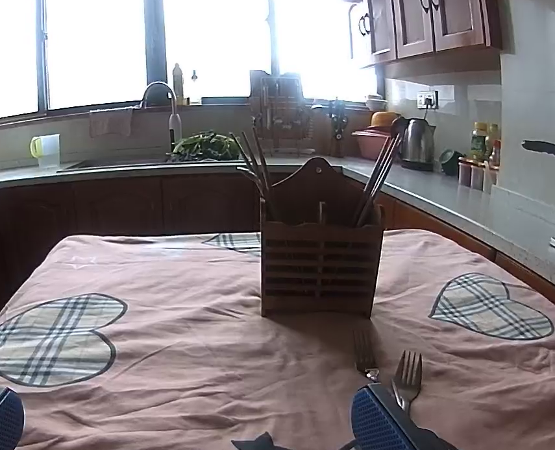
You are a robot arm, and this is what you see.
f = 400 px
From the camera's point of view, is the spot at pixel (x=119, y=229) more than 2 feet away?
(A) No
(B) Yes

(B)

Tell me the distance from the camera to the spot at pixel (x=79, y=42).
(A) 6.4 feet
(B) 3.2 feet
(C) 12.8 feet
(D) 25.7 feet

(A)

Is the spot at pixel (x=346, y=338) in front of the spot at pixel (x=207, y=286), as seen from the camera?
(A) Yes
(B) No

(A)

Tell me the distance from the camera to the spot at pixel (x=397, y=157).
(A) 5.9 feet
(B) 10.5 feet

(A)

